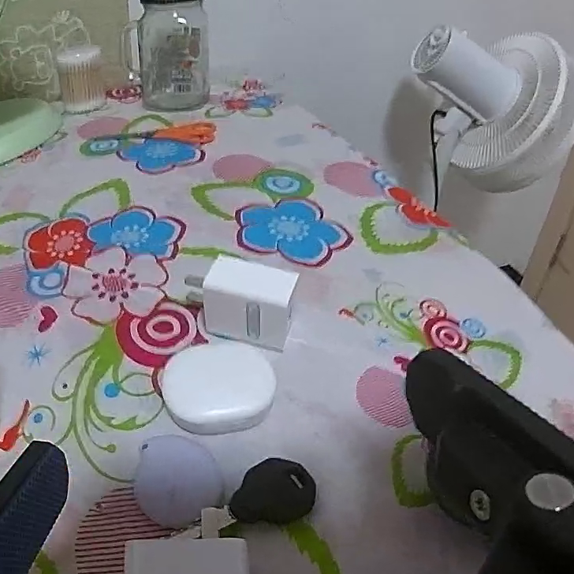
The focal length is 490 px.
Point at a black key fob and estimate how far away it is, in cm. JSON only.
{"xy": [280, 492], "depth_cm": 19.7}
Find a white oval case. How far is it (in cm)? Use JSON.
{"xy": [221, 389], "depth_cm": 22.1}
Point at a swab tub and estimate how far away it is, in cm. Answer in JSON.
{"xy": [83, 76], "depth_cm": 49.6}
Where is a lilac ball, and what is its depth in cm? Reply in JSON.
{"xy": [173, 480], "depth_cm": 19.4}
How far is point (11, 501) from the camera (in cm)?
8.3
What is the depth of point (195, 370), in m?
0.229
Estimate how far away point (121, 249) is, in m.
0.319
